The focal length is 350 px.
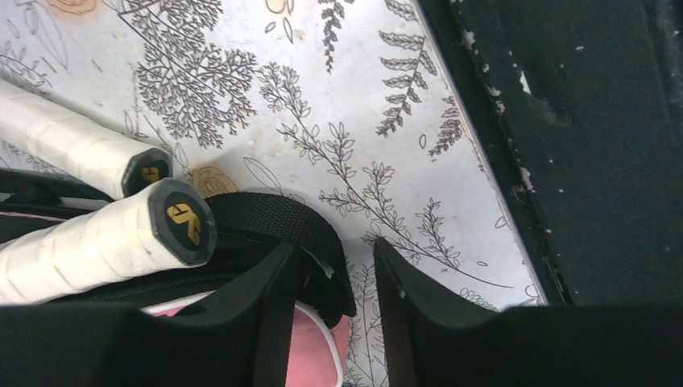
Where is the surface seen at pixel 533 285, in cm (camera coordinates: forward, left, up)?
(13.9, -7.7, -3.6)

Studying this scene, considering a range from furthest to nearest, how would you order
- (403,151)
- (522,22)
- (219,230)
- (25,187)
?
(25,187), (219,230), (403,151), (522,22)

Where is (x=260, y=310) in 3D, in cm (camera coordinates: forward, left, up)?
(7.4, 1.8, -2.4)

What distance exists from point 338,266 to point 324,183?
0.04m

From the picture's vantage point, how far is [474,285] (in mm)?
148

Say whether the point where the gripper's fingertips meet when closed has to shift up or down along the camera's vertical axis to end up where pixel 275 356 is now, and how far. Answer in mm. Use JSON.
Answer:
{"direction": "down", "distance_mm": 23}

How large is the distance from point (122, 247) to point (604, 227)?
0.535 ft

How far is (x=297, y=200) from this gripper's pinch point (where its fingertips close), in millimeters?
25

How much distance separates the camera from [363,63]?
4.52 inches

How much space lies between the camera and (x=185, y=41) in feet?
0.43

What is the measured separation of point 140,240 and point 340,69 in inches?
3.44

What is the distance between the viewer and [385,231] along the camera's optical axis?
0.15m

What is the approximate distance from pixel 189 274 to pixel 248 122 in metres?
0.07

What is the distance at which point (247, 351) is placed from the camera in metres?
0.06

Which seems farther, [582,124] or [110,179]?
[110,179]

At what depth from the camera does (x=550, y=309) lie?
1.35 inches

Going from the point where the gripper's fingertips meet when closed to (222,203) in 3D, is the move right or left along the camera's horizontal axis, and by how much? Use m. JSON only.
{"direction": "left", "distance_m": 0.052}

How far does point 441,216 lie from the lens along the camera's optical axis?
13.6 centimetres

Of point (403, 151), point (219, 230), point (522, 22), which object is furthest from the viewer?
point (219, 230)

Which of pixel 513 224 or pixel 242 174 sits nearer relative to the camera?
pixel 513 224

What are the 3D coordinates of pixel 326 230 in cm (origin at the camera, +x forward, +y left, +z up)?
(15.2, 0.7, -1.4)

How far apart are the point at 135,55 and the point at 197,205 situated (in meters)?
0.07

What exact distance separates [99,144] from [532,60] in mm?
166

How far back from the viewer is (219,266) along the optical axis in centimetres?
14.7

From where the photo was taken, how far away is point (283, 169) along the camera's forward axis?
147 mm

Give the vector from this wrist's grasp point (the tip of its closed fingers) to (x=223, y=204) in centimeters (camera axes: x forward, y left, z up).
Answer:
(0.6, 5.2, 1.5)

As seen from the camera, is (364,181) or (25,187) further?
(25,187)
